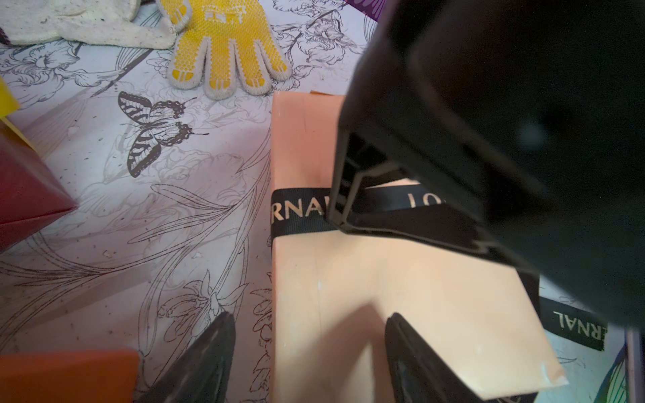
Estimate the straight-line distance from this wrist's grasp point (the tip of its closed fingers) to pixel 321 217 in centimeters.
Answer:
4.5

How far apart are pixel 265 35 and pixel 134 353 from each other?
309mm

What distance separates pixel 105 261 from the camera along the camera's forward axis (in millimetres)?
143

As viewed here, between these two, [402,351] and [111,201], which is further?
[111,201]

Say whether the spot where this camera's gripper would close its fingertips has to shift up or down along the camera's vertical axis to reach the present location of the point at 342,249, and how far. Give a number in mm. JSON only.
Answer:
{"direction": "up", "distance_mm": 27}

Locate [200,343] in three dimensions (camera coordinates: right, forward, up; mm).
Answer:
(-37, 75, -46)

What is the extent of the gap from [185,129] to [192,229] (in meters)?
0.091

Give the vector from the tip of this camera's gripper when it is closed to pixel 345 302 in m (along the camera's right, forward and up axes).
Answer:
(0.015, 0.003, 0.008)

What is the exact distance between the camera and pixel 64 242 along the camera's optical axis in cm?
14.3

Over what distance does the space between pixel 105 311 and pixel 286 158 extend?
135mm

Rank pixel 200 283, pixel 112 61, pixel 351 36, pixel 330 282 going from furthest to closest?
1. pixel 351 36
2. pixel 112 61
3. pixel 200 283
4. pixel 330 282

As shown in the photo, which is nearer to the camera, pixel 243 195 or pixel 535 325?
pixel 535 325

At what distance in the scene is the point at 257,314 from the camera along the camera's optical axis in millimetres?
146

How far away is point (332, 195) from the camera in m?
0.090

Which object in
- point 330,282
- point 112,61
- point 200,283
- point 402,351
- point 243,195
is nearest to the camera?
point 402,351

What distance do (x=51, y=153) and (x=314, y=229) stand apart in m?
0.208

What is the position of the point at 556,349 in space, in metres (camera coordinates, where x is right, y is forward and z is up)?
(0.188, 0.173, -0.109)

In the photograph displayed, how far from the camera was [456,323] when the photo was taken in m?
0.101

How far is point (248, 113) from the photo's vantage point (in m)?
0.224

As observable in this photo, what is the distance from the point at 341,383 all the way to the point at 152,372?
10.8 centimetres

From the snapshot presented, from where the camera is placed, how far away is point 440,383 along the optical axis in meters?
0.059

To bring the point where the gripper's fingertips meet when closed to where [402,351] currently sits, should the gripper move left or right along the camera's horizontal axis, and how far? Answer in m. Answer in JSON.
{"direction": "right", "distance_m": 0.031}

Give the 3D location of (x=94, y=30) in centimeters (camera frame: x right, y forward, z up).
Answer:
(-21.4, 22.2, 15.4)

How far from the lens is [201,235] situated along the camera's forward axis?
6.39 inches

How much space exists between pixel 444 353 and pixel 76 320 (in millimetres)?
191

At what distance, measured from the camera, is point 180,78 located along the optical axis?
0.720 ft
